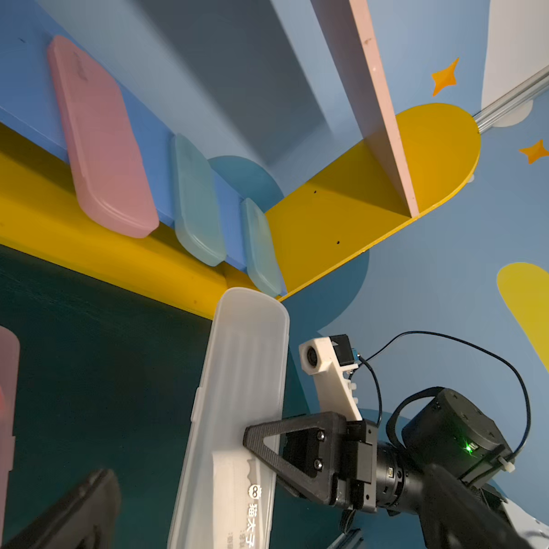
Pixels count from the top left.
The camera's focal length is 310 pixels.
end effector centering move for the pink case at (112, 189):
141 mm left; 46 mm up
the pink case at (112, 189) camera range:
275 mm
